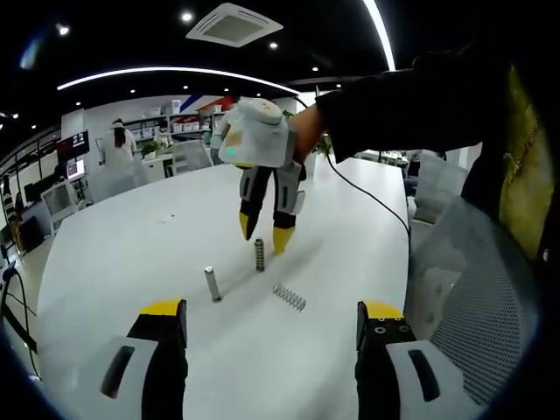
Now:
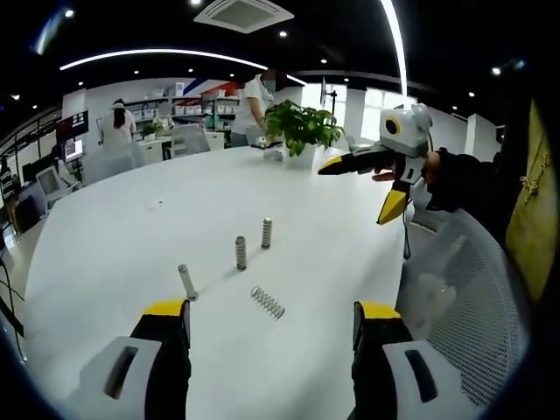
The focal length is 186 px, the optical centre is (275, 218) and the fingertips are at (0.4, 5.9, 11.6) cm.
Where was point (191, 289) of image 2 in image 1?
[215, 290]
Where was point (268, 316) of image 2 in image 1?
[290, 310]
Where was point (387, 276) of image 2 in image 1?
[396, 270]
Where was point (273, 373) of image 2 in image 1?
[295, 369]
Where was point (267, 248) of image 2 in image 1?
[282, 251]
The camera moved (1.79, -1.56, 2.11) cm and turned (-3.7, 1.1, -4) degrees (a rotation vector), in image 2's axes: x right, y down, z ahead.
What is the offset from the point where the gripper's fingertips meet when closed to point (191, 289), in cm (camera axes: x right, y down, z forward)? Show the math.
In image 1: (215, 290)
Lens distortion: too large to triangulate
Estimated depth ≈ 20.9 cm
Right of the camera ≈ -10.9 cm
Down from the camera ≈ 9.1 cm
From the fingertips = (right, down, depth) - fingertips = (-10.9, 9.1, 20.9) - (0.4, 5.9, 11.6) = (-11.3, 3.2, 9.3) cm
Would closing now pinch that exact spot? no
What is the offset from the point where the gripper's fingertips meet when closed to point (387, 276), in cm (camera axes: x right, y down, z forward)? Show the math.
In image 1: (396, 270)
Lens distortion: too large to triangulate
Estimated depth ≈ 28.1 cm
Right of the camera ≈ 20.2 cm
Down from the camera ≈ 10.5 cm
From the fingertips = (right, down, depth) - fingertips = (20.2, 10.5, 28.1) - (0.4, 5.9, 11.6) = (19.8, 4.6, 16.5) cm
Would closing now pinch that exact spot? no
